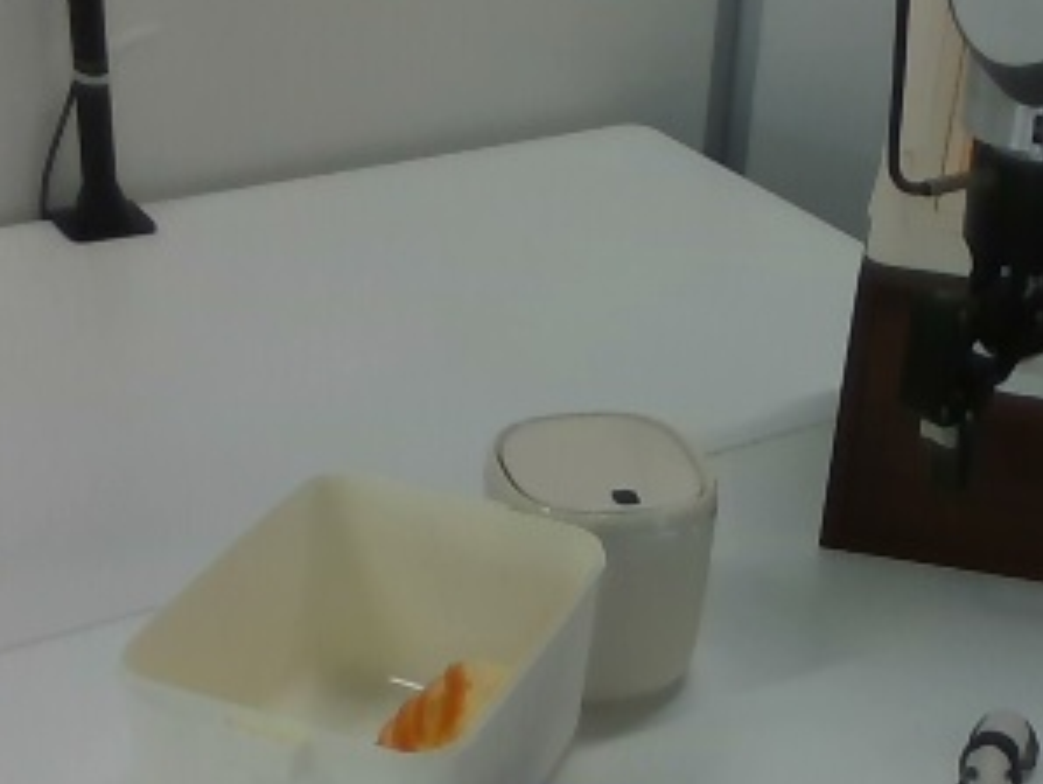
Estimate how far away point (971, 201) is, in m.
0.989
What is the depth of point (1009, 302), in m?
0.995
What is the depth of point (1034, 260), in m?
0.973
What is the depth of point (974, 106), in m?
0.958
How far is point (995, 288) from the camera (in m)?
0.987
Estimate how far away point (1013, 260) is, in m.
0.977
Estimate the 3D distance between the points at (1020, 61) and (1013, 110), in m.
0.130
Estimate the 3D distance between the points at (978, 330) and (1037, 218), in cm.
7.0
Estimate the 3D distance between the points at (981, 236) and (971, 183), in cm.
2.5
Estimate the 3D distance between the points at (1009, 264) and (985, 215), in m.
0.025
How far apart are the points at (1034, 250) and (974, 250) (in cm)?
3.2
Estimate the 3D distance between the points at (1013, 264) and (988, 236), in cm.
1.7
